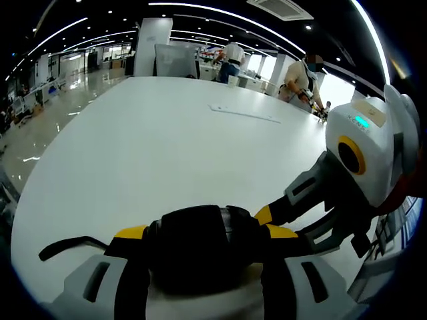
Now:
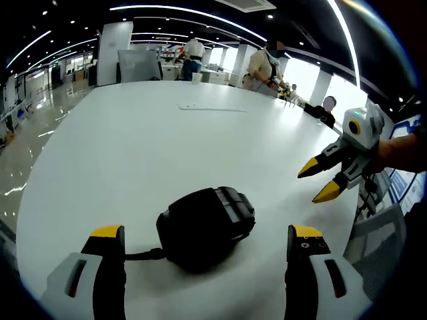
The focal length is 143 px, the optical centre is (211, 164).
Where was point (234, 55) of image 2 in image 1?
[272, 63]
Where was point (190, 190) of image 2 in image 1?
[202, 197]
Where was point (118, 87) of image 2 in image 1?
[151, 80]
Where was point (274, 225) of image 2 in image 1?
hidden
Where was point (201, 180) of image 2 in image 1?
[217, 189]
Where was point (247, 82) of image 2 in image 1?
[283, 93]
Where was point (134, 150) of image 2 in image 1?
[153, 144]
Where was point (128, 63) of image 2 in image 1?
[166, 58]
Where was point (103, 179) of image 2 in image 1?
[115, 169]
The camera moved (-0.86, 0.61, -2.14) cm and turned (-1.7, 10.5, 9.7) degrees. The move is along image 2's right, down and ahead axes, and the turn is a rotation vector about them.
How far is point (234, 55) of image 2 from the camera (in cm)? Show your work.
Match in image 1: (272, 63)
Lens distortion: too large to triangulate
Estimated depth ≈ 474.4 cm
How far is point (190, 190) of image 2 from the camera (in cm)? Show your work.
Match in image 1: (202, 197)
Lens distortion: small
With the camera's turn undone = (202, 197) rotated by (1.7, -10.5, -9.7) degrees = (181, 197)
Shift in x = 181 − 190 = -9 px, too small to triangulate
Estimated depth ≈ 21.4 cm
